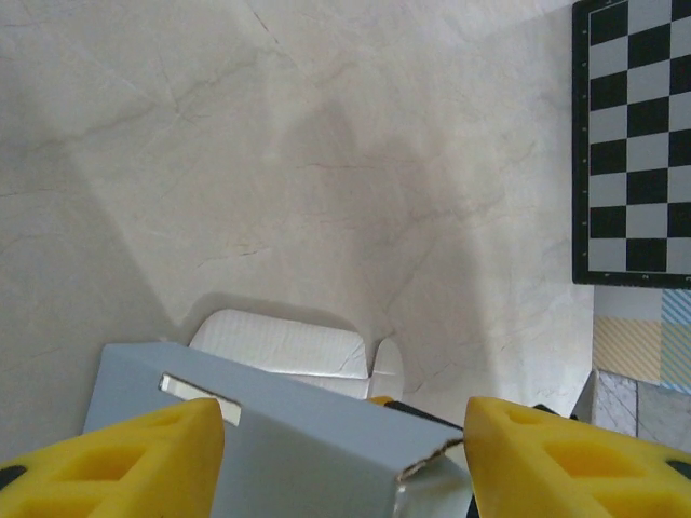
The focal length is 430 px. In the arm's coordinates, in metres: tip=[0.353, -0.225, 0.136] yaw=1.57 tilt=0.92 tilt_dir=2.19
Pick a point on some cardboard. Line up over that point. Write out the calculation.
Cardboard: at (310, 452)
Where the gripper would land: (257, 393)
Offset right in the image ≈ -0.002 m
Offset up in the image ≈ -0.009 m
Image right, in the arm's axes = (cos(yaw), sin(yaw)) = (cos(1.57), sin(1.57)) = (0.001, 1.000)
Image up, in the arm's axes = (-sin(yaw), cos(yaw)) = (-1.000, 0.001)
Move = offset right × image right + offset up × image up = -0.002 × (0.001, 1.000) + (-0.009) × (-1.000, 0.001) = (0.009, -0.002) m
Target = tip + move = (0.353, -0.225) + (0.009, -0.002) = (0.362, -0.227) m
Length of the move = √(0.009² + (-0.002)²) = 0.009 m
Lined up before the move (within 0.02 m)? 0.009 < 0.02, so yes
